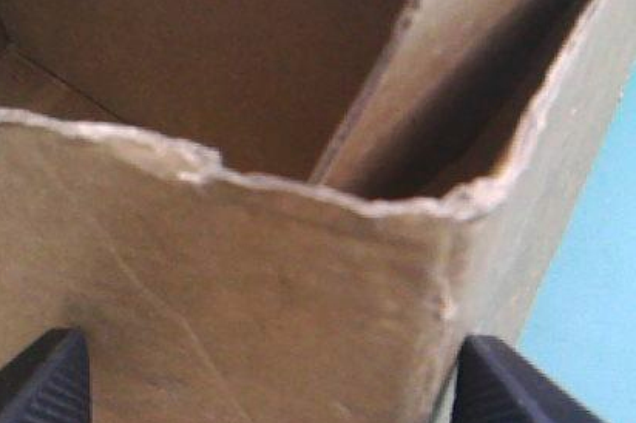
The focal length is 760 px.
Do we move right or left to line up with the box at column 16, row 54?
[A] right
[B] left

B

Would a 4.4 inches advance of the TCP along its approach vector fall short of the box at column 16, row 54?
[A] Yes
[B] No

A

